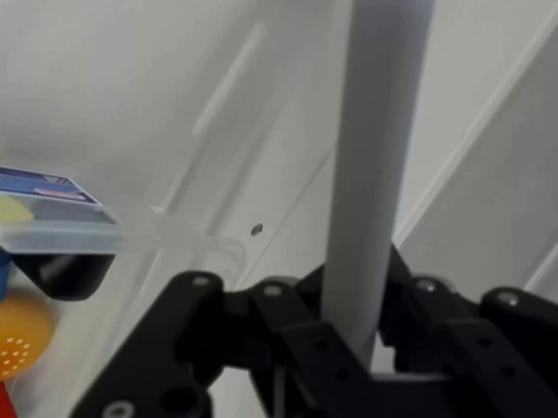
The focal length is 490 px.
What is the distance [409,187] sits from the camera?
0.418m

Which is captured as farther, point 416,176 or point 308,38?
point 416,176

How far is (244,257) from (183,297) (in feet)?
1.114

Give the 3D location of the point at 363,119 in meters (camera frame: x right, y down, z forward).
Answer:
(0.017, -0.018, 0.103)

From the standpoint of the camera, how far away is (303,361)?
3.70 inches

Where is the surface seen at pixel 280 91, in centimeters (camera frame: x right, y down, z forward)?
(0.1, -9.0, 38.0)

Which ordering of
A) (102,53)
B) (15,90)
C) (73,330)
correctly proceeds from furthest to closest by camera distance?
(73,330) → (102,53) → (15,90)

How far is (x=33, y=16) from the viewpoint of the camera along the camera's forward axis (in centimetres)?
23.5

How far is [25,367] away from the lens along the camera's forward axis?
12.80 inches

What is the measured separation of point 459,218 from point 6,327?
1.079 feet

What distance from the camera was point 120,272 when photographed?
359 millimetres

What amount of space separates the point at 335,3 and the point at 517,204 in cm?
20.3

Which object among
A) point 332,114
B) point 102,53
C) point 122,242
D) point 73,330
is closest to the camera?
point 122,242

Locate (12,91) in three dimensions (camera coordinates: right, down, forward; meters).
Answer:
(-0.134, -0.059, 0.247)

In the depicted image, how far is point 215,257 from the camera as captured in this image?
430mm

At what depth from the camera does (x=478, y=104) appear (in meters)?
0.402

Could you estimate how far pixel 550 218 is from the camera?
14.22 inches

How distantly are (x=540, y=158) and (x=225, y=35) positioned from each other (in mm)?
246

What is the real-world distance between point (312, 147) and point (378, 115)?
1.132 feet

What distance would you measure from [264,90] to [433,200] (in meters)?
0.165

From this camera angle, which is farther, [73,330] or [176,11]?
[73,330]

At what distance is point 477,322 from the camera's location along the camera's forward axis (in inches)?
4.15

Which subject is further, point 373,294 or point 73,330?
point 73,330
